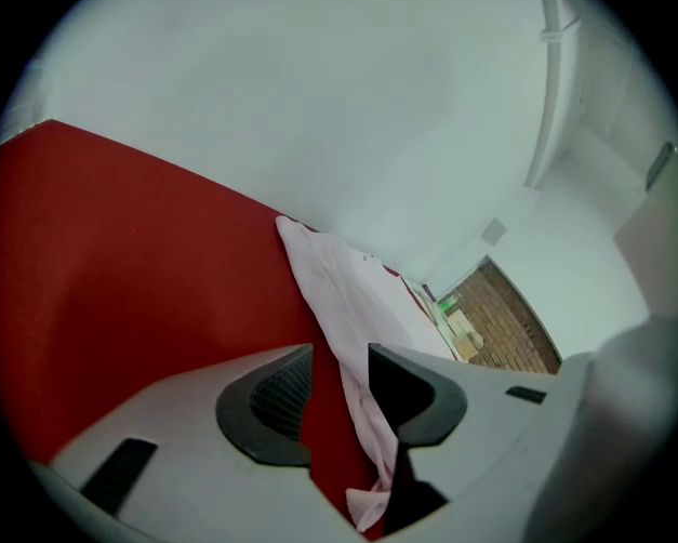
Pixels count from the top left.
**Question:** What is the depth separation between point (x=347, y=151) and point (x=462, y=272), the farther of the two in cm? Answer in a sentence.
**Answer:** Point (x=462, y=272) sits 97.7 centimetres further back.

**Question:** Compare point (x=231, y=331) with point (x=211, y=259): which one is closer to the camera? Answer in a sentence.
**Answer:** That would be point (x=231, y=331).

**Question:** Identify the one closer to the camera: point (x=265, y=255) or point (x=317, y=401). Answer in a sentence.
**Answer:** Point (x=317, y=401) is the nearer one.

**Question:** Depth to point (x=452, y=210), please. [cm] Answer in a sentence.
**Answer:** That's 61.7 centimetres.

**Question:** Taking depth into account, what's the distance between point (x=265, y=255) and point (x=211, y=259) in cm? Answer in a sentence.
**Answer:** I'd say 6.9 centimetres.

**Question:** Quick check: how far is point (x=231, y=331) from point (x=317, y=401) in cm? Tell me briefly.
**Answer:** ~8.8 centimetres

